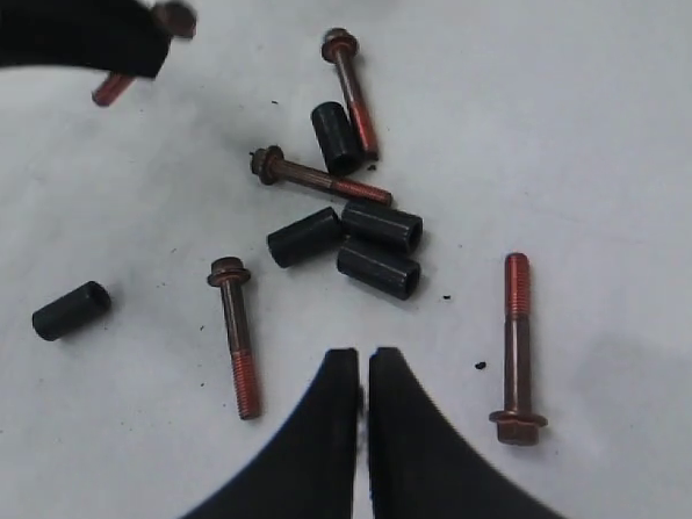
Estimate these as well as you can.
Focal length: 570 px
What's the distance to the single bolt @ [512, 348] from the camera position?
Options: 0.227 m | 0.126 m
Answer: 0.227 m
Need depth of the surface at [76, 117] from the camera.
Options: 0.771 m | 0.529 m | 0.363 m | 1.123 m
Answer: 0.363 m
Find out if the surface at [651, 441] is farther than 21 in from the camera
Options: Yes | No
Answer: No
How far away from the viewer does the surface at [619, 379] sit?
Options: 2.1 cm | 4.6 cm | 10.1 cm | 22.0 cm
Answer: 22.0 cm
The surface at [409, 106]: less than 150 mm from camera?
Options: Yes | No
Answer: No
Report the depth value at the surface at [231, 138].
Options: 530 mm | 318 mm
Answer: 318 mm
